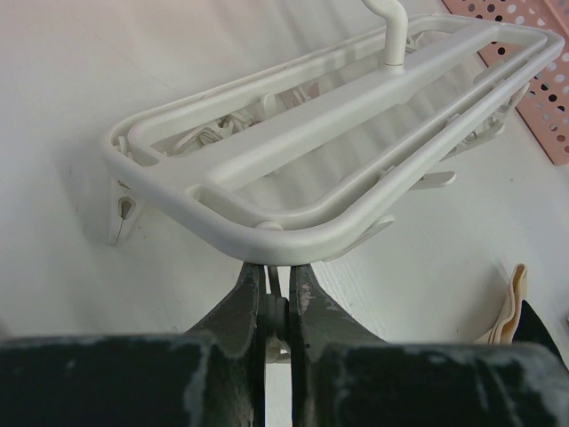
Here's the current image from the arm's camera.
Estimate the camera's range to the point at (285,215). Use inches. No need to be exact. The point at (285,215) has a depth from the camera of 5 in.
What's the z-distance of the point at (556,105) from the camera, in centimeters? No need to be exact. Measured from the camera, the point at (556,105) is 41 cm away.
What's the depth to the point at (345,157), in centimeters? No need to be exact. Looking through the camera, the point at (345,157) is about 30 cm away.
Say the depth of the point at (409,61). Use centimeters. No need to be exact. In this image, the depth of the point at (409,61) is roughly 24 cm.
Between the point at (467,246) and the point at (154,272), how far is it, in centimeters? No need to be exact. A straight line from the point at (154,272) to the point at (467,246) would be 26 cm long.
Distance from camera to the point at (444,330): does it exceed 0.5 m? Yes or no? No
